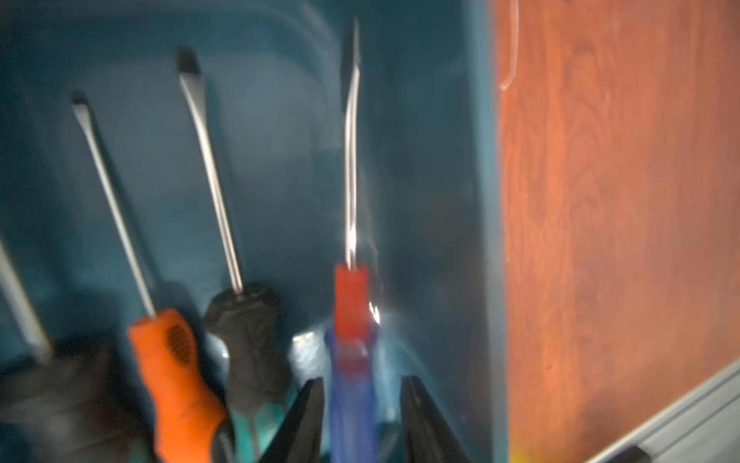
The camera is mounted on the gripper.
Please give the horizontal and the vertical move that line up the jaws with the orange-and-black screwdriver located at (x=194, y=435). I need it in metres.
left by 0.064 m and down by 0.017 m

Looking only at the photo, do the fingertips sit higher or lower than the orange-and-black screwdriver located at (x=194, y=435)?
higher

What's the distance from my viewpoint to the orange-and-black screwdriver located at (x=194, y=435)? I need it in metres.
around 0.096 m

